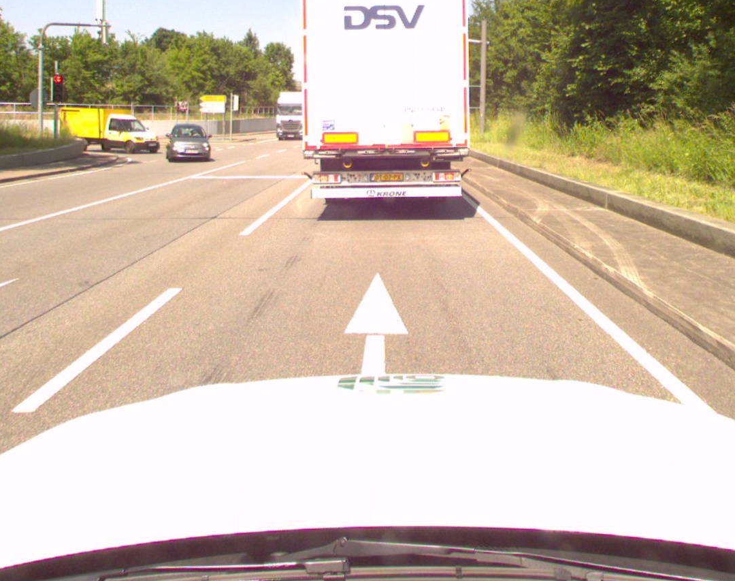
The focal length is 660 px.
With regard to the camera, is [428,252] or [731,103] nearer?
[428,252]

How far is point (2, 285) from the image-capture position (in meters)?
6.64

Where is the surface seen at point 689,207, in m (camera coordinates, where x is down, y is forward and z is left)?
(-1.14, 9.20, -4.54)

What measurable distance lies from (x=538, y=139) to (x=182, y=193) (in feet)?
43.2

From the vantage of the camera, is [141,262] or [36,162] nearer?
[141,262]

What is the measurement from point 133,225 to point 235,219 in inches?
60.9

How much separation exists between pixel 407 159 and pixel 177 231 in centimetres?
441

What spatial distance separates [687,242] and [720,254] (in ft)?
2.12

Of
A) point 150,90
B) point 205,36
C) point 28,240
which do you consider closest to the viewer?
point 28,240

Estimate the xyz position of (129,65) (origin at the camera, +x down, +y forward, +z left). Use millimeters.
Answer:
(-20369, 58884, 22189)

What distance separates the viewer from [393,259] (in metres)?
7.54

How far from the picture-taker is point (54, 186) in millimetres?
17018

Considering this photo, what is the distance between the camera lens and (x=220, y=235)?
925cm

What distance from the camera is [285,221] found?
416 inches

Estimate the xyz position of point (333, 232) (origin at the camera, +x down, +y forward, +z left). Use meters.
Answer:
(-0.84, 9.62, 0.49)

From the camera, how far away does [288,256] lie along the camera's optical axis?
789 centimetres

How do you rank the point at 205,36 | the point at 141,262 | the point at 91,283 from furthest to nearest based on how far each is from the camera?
the point at 205,36
the point at 141,262
the point at 91,283

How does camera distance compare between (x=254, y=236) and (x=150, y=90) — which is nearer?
(x=254, y=236)

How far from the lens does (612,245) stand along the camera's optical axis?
7526 mm

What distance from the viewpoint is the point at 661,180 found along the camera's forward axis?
11545mm

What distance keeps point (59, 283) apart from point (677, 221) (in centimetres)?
702

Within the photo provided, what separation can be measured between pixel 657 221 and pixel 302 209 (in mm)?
5979

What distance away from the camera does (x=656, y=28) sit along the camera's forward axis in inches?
617
